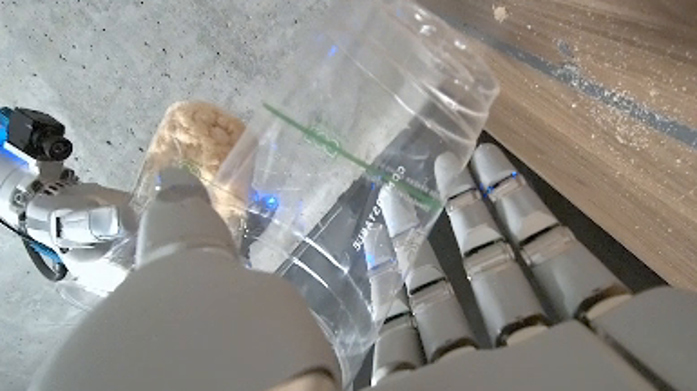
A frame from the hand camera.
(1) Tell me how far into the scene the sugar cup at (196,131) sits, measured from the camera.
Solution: 26.4 centimeters from the camera.
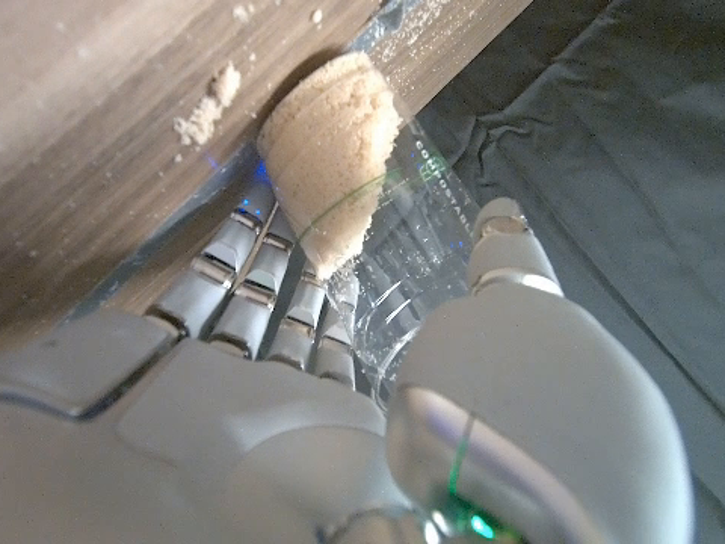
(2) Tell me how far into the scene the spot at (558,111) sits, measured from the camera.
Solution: 48.6 centimeters from the camera.
